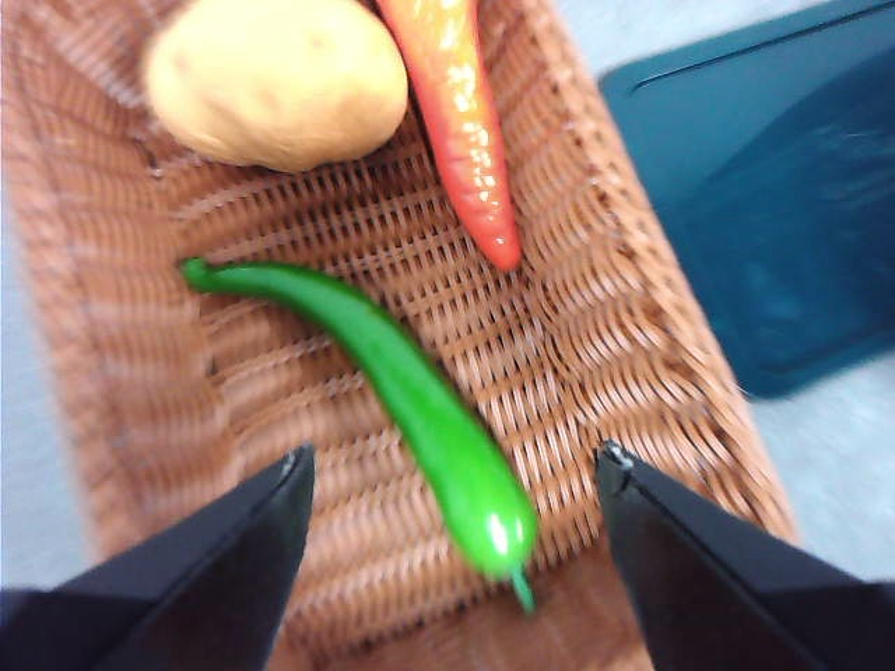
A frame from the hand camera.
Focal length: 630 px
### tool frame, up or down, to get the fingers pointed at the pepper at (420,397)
In the gripper frame, the vertical direction toward the pepper at (420,397) is down.

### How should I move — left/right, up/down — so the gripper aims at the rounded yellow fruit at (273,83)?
Slide 0.063 m to the left and 0.077 m up.

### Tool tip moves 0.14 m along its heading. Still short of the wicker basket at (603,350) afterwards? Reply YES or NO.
NO

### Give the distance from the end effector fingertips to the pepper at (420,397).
About 0.089 m from the pepper at (420,397).

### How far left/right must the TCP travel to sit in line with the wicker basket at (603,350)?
Close to 0.054 m to the right.

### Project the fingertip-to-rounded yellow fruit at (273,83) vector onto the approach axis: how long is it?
Looks like 0.118 m.

